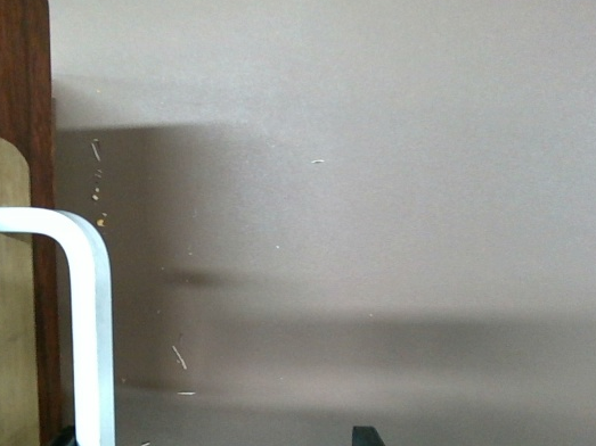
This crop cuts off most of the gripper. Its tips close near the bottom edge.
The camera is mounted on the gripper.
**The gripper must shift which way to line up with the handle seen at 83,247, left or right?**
Left, no doubt.

